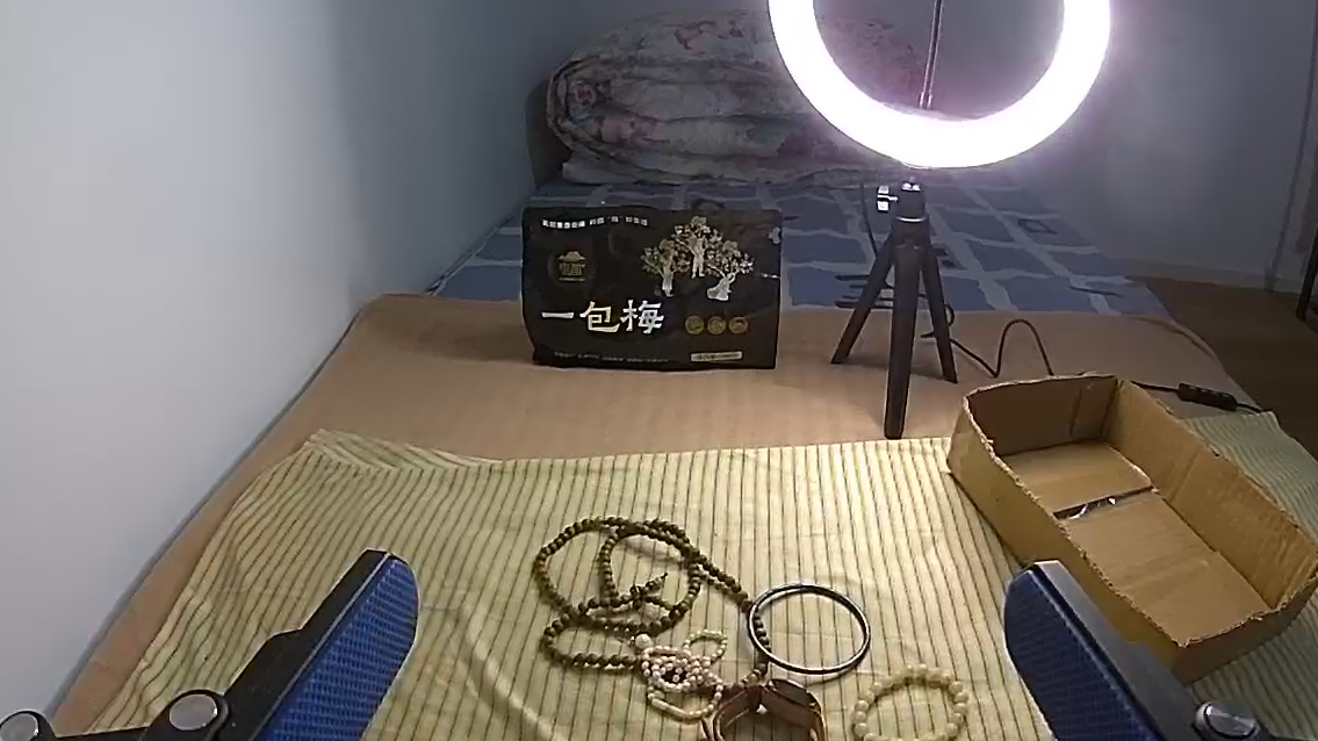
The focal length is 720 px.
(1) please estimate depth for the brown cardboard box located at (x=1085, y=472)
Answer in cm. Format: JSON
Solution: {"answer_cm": 50.6}
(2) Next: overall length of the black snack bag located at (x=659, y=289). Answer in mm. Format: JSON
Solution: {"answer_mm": 236}
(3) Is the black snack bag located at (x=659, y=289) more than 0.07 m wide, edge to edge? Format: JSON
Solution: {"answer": true}
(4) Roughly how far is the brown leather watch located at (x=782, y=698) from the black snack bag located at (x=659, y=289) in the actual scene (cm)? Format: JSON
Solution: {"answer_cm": 40.4}
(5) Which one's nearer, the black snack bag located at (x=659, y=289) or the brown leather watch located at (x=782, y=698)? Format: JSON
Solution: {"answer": "brown leather watch"}
